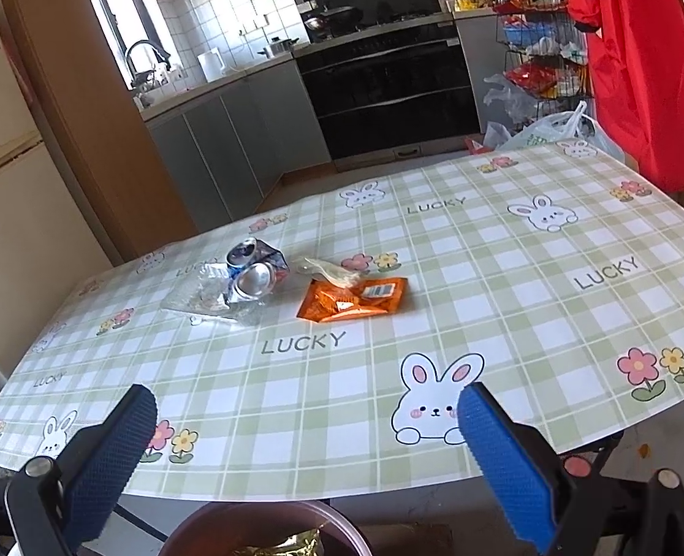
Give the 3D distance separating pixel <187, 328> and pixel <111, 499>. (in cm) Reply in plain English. Straight line: 44.2 cm.
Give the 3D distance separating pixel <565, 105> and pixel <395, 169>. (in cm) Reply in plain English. Straight line: 103.8 cm.
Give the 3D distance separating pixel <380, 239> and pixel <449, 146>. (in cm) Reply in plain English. Straight line: 177.7 cm.
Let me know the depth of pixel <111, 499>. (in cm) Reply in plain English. Approximately 7.1 cm.
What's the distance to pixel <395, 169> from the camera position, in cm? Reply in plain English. Its depth is about 205.5 cm.
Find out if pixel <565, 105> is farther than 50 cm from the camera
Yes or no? Yes.
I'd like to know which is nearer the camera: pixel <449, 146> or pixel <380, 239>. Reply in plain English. Pixel <380, 239> is nearer the lens.
